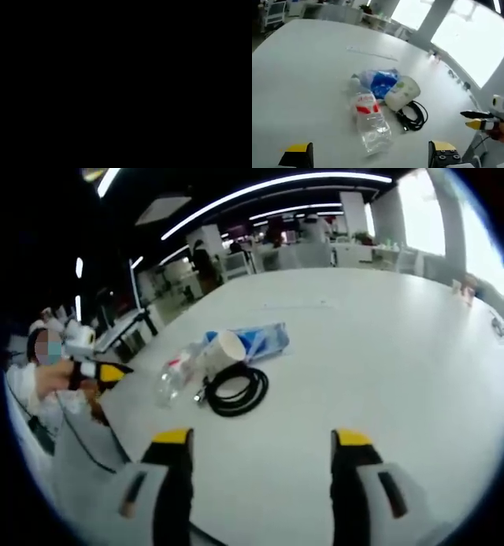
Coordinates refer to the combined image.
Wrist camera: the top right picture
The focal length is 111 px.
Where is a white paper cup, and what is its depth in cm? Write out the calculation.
Position in the image: (402, 92)
Edges: (394, 85), (408, 103)
Size in the image = sqrt((408 - 394)^2 + (103 - 85)^2) = 23 px
Real size: about 5.8 cm
Depth = focal length * real size / size in the image = 111 * 5.8 / 23 = 28.0 cm
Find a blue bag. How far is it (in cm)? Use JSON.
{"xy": [382, 81], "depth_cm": 31.6}
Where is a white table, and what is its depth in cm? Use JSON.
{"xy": [294, 83], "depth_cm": 24.1}
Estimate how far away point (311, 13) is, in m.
1.04
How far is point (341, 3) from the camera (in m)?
1.70
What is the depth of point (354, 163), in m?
0.17
